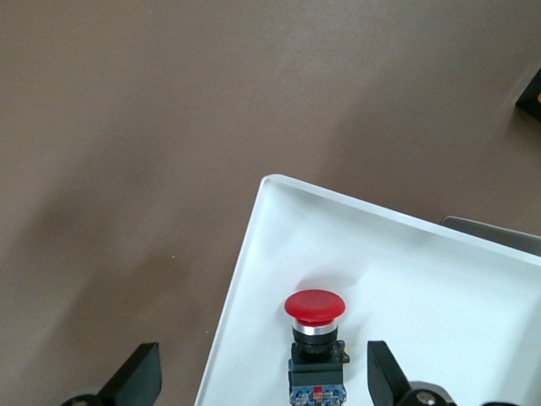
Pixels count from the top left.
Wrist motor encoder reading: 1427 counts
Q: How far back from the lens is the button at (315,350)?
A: 22.2 cm or so.
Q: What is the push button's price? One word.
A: Unknown
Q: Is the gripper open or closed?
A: It is open
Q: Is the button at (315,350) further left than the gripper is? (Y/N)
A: N
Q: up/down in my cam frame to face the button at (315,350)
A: Shift down.
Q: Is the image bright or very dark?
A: Fairly bright, soft shadows
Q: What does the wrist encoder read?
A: 1427 counts
